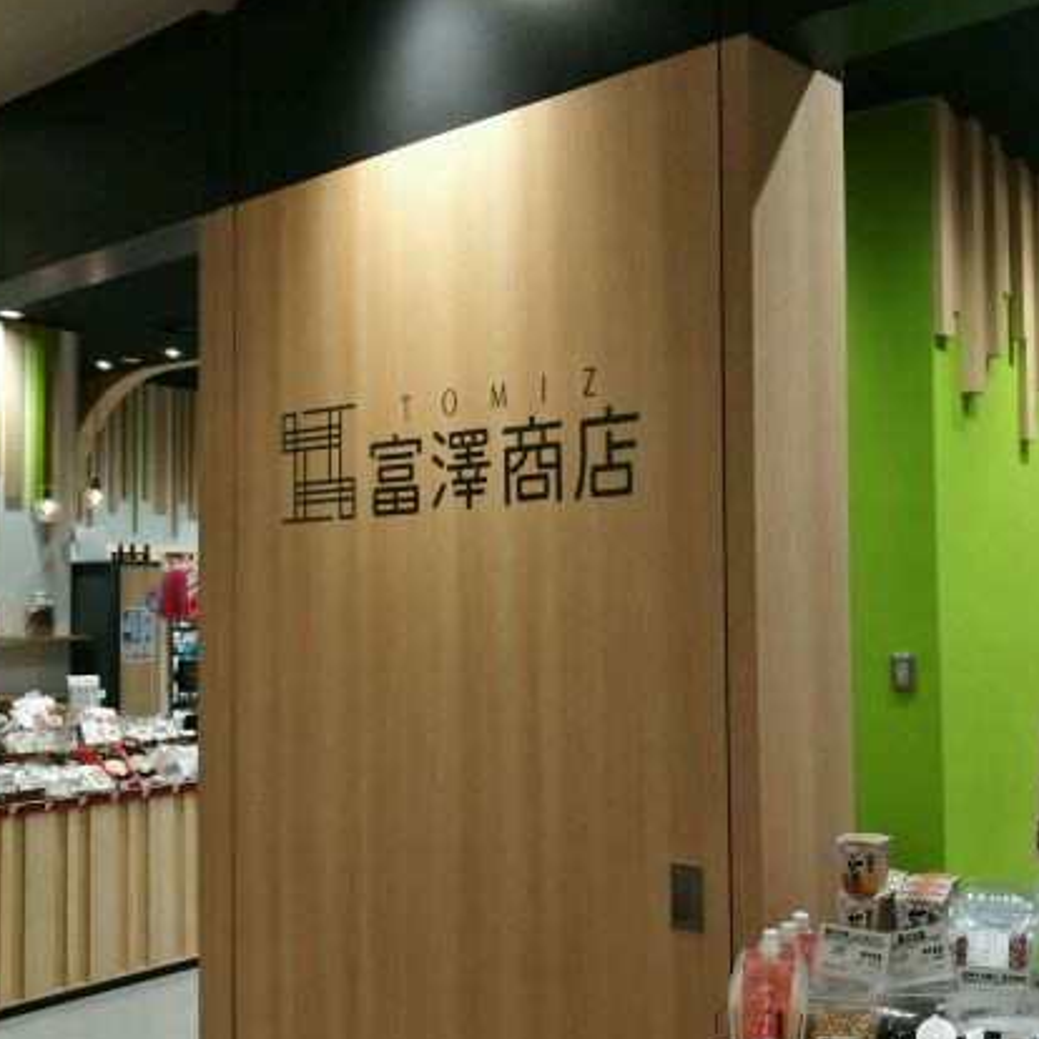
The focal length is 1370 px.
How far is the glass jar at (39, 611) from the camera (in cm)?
690.0
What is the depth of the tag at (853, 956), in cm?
206.0
